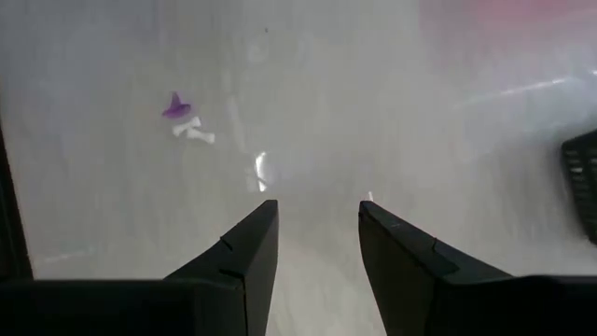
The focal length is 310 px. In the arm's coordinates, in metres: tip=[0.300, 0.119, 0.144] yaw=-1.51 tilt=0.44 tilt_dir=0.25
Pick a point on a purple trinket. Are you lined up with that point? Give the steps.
Purple trinket: pixel (174, 105)
Where the gripper would land: (326, 202)
Gap right in the image ≈ -0.130 m
Gap up in the image ≈ 0.083 m
Image right, in the arm's axes = (cos(yaw), sin(yaw)) = (cos(-1.51), sin(-1.51)) = (0.061, -0.998)
Image up, in the arm's axes = (-sin(yaw), cos(yaw)) = (0.998, 0.061)
Move = gap right × image right + gap up × image up = -0.130 × (0.061, -0.998) + 0.083 × (0.998, 0.061) = (0.075, 0.135) m
Goal = tip + move = (0.300, 0.119) + (0.075, 0.135) = (0.375, 0.254) m
Distance to move = √(0.075² + 0.135²) = 0.154 m
Lined up (within 0.02 m)? 0.154 ≥ 0.02, so no
